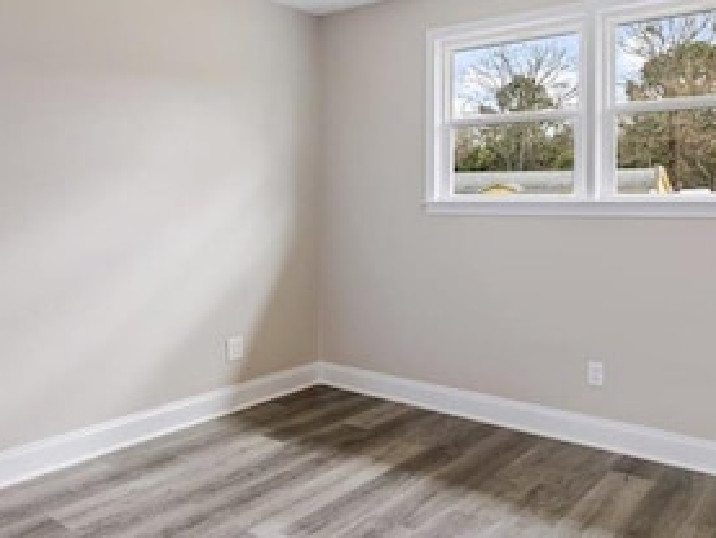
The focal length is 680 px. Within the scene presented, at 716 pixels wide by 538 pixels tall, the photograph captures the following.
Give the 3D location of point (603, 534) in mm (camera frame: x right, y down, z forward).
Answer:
(874, 959, 2883)

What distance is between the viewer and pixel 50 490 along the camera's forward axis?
2.89m

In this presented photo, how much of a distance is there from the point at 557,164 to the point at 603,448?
57.5 inches

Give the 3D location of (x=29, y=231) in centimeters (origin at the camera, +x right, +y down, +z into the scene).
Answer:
(-149, -17, 288)

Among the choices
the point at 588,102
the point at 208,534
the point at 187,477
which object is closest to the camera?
the point at 208,534

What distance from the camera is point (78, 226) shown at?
10.2 feet

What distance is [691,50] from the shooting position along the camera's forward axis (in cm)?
347

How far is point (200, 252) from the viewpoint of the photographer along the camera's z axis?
379cm

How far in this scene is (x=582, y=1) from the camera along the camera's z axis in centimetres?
360

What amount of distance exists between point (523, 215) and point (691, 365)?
1.04 meters

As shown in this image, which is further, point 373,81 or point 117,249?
point 373,81

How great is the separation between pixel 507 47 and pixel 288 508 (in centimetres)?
274

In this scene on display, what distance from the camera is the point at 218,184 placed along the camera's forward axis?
3868 mm

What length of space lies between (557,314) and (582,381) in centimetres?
35

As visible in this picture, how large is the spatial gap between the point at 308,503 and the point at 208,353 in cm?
124

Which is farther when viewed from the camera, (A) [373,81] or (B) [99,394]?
(A) [373,81]

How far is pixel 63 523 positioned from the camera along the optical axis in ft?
8.61

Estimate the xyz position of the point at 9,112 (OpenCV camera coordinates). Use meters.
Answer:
(-1.55, -0.69, 2.73)

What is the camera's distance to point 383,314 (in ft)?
14.6

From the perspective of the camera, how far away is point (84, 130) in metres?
3.06

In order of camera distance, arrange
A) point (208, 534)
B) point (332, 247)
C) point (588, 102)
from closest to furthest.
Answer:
point (208, 534) < point (588, 102) < point (332, 247)

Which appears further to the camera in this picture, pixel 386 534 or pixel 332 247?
pixel 332 247

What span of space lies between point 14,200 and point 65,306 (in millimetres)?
567
